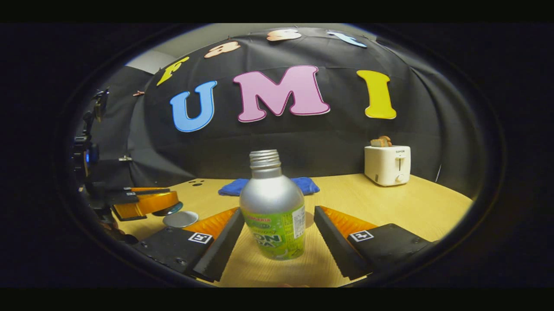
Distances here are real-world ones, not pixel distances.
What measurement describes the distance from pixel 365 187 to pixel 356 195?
0.08 meters

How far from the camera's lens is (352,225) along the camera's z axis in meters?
0.10

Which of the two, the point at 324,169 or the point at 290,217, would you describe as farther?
the point at 324,169

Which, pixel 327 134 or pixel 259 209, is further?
pixel 327 134

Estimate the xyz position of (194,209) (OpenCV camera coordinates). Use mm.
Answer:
(-227, 132, 346)

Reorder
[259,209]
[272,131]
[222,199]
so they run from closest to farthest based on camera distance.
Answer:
[259,209], [222,199], [272,131]

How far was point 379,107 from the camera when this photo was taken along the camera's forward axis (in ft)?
1.34

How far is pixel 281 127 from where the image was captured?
1.739 ft

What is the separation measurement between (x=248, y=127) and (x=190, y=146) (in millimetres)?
338

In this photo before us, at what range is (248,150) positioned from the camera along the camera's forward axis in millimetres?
589

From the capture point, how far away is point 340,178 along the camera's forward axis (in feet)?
1.71

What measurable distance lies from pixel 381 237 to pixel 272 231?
0.328 ft

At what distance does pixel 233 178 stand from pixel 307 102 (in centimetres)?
49.6

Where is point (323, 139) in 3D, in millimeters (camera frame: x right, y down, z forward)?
(190, -132, 518)

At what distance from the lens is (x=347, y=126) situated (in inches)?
18.78

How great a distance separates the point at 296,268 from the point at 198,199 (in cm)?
40.6

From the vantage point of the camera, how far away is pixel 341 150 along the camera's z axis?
0.52m

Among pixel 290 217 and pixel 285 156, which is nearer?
pixel 290 217

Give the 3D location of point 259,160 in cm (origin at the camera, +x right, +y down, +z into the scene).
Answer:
(-1.4, -0.9, 13.6)

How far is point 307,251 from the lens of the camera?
0.17 meters

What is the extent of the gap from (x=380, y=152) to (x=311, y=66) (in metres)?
0.45

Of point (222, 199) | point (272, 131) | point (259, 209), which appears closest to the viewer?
point (259, 209)

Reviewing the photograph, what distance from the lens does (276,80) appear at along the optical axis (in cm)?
46.6
